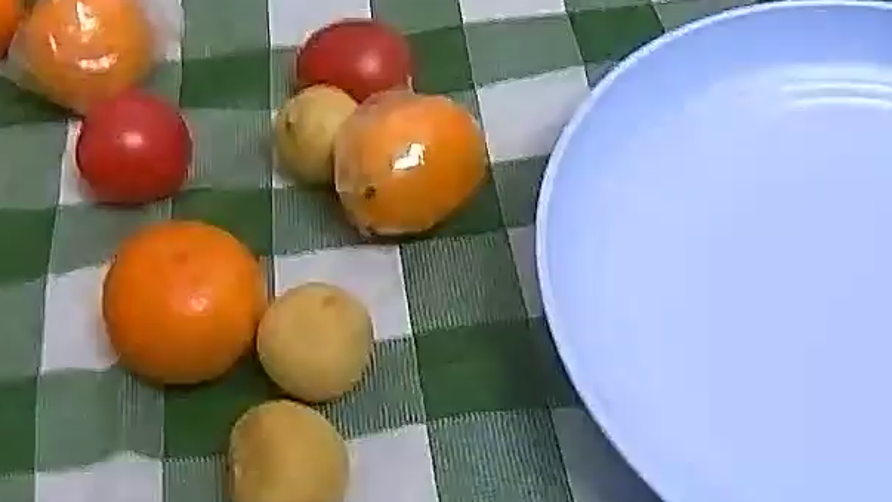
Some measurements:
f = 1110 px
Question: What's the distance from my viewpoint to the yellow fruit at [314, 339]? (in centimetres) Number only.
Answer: 24.0

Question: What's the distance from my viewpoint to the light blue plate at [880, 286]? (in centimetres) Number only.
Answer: 28.1

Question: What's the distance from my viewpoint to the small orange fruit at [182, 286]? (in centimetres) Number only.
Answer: 23.5

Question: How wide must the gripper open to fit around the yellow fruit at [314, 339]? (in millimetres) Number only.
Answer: 26

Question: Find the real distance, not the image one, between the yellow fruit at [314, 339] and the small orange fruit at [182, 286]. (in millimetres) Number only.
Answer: 32

